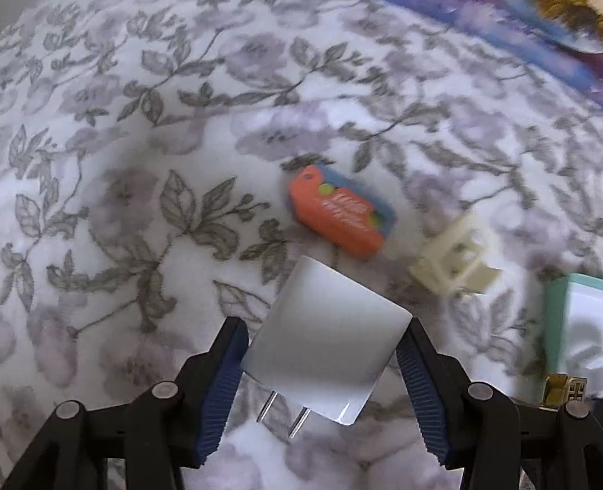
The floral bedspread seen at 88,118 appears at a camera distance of 256 mm.
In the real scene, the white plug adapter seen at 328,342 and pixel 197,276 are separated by 140 mm, point to point.
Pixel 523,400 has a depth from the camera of 190 mm.
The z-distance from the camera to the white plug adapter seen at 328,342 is 96 mm.
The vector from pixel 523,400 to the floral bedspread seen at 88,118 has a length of 423 mm.
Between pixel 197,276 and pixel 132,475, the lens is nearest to pixel 132,475.
